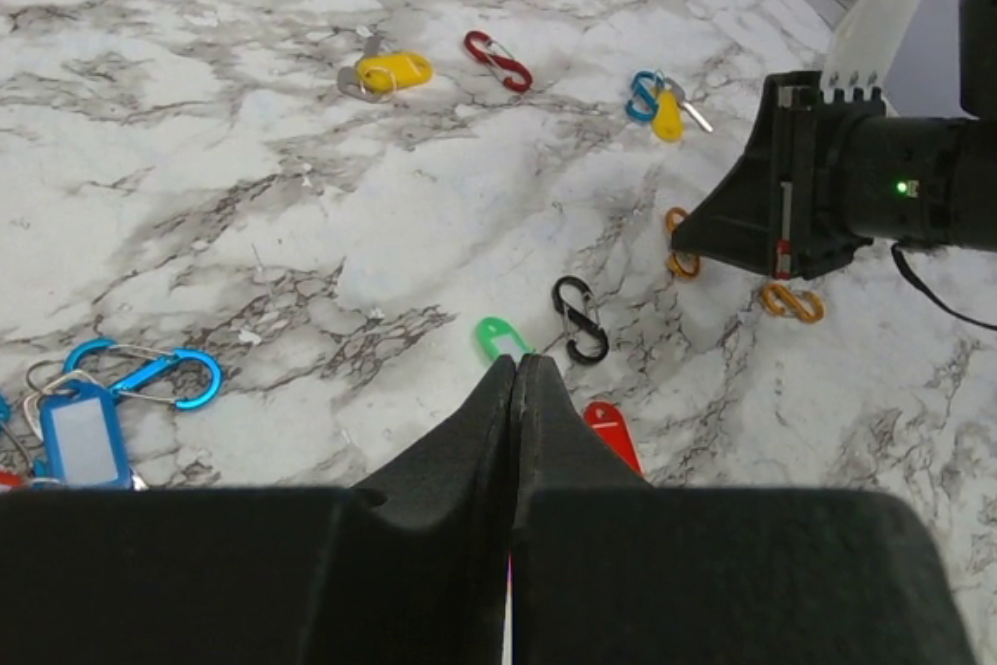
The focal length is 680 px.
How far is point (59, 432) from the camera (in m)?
0.228
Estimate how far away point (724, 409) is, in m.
0.376
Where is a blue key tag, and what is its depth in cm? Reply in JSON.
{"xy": [83, 440], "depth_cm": 22.9}
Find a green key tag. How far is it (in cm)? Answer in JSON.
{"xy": [499, 338], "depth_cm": 32.8}
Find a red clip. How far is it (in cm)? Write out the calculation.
Location: (480, 44)
Opposite edges: (468, 33), (528, 87)
Apparent size = √((528 - 468)² + (87 - 33)²) = 81 px
True size ≈ 5.1 cm
Depth = focal length · true size / apparent size = 680 · 5.1 / 81 = 42.8 cm
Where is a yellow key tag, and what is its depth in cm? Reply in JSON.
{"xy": [668, 120], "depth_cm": 47.6}
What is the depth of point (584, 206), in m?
0.405
